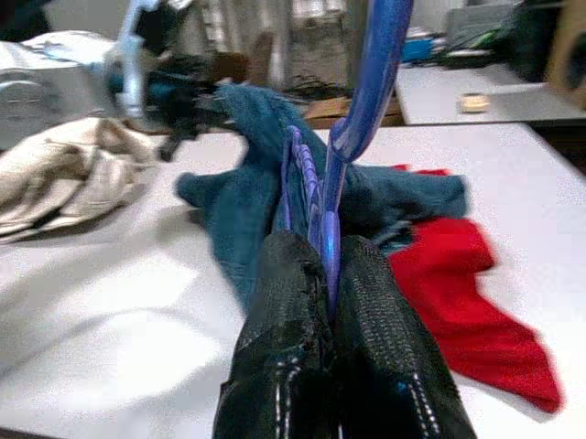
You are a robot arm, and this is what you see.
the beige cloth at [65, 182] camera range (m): 0.552
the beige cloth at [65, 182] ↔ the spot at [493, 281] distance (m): 0.588
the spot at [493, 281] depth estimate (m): 0.364
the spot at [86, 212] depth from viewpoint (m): 0.533
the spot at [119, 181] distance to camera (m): 0.565
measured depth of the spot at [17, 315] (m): 0.387
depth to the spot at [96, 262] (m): 0.461
